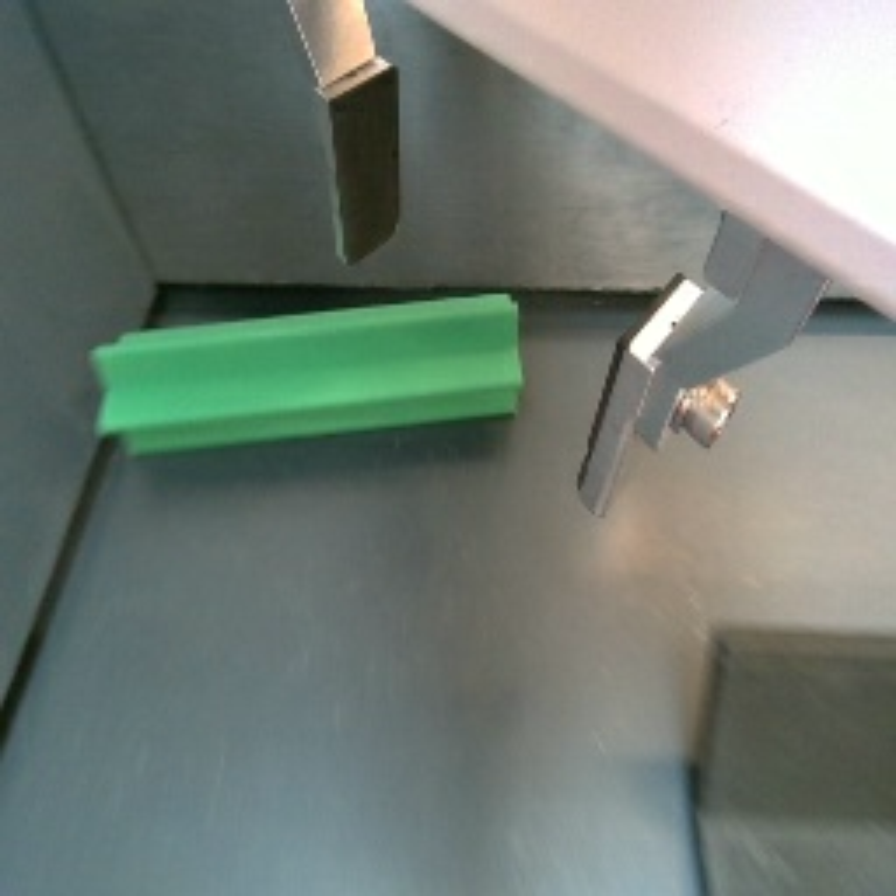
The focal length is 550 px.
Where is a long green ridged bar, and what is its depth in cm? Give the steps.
Pixel: (446, 358)
Edge pixels: (106, 397), (517, 352)
Span in the image = sqrt((517 - 106)^2 + (397 - 352)^2) = 413 px
Physical span: about 14.8 cm
Depth = focal length * physical span / span in the image = 550 * 14.8 / 413 = 19.7 cm
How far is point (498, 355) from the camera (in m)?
0.197
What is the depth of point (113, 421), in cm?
19.1
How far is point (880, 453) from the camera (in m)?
0.202
